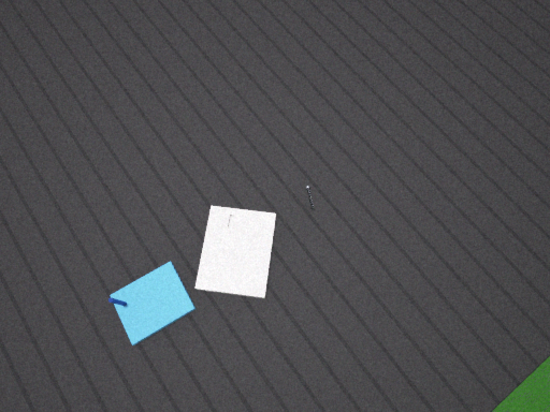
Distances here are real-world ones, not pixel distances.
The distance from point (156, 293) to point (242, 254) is 11 cm.
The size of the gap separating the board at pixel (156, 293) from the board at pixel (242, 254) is 1 cm.
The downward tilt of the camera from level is 70°.
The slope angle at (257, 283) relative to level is 0°.
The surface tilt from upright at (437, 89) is 90°.
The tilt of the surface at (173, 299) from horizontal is 0°.
